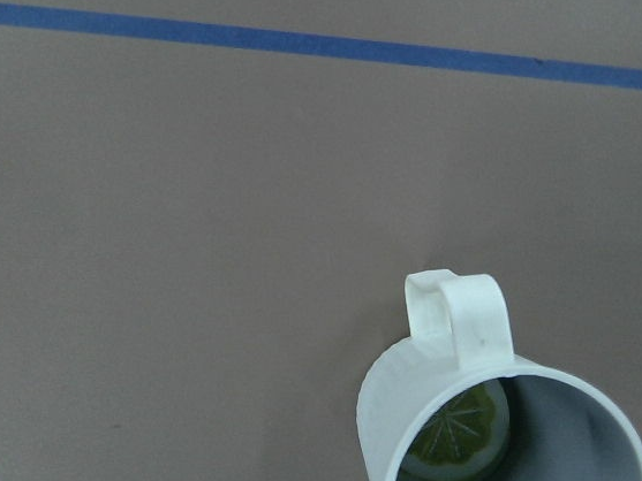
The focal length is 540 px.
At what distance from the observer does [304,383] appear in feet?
0.809

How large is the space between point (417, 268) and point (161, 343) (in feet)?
0.402

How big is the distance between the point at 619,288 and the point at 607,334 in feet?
0.075

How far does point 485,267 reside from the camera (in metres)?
0.251

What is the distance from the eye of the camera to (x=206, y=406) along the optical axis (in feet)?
0.803

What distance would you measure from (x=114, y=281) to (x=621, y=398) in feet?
0.802

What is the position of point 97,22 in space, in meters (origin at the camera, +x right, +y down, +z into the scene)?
(-0.101, -0.099, 0.249)

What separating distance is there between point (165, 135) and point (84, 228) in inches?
2.19

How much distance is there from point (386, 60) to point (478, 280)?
12.9 centimetres

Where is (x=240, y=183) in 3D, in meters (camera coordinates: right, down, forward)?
(-0.037, -0.026, 0.249)

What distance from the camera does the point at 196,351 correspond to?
245mm

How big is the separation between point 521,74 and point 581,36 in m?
0.035

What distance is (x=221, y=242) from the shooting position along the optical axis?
0.247 m

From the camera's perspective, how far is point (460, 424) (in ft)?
0.757

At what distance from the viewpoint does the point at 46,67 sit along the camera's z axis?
24.7 centimetres

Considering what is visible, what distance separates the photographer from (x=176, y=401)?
0.244 m

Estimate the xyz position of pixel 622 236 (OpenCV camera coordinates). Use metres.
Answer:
(0.145, -0.002, 0.254)

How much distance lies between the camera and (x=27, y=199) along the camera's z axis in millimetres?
245
